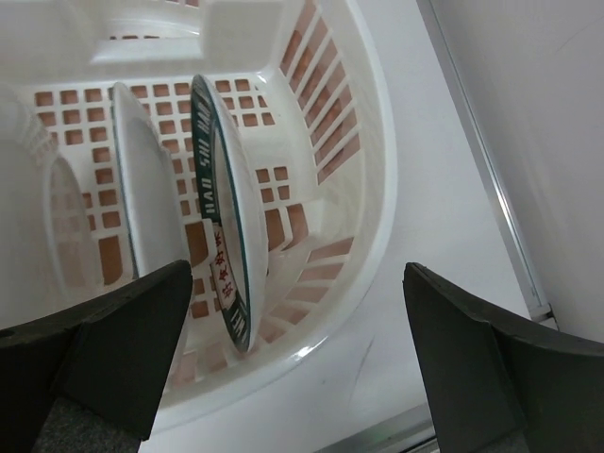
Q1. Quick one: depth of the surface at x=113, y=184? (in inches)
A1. 14 in

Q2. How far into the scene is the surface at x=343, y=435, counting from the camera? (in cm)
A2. 38 cm

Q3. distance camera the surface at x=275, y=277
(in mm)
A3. 377 mm

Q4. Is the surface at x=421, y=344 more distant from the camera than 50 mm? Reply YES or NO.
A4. YES

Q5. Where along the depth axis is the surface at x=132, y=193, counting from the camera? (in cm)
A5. 17 cm

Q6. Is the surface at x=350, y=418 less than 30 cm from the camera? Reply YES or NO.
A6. NO

